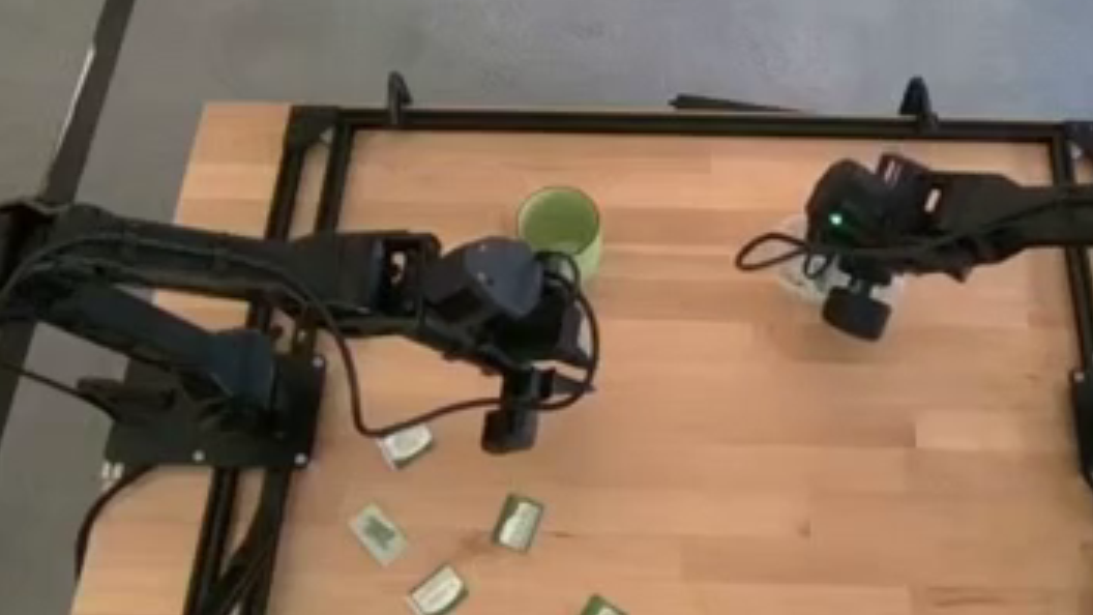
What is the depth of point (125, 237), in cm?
68.7
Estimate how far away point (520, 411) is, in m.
0.819
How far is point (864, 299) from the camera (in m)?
0.988
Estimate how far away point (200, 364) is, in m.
0.871
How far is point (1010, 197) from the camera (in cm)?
80.1
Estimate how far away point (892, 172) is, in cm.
99.1
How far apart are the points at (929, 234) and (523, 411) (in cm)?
37.4
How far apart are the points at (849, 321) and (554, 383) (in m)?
0.312
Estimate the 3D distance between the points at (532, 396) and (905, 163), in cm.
43.9
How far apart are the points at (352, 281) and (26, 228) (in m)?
0.235
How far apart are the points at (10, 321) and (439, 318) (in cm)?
29.8
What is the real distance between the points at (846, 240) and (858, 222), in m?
0.083
